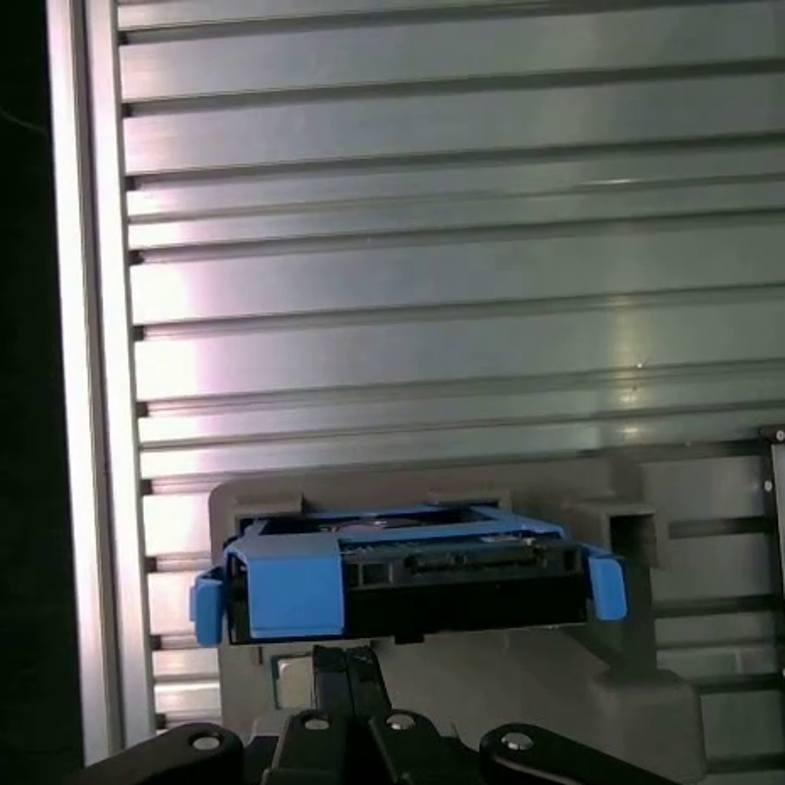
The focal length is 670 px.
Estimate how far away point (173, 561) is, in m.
0.344
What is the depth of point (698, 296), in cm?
34.3
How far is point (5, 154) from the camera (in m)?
1.210
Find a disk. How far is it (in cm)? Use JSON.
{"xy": [416, 564], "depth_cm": 18.8}
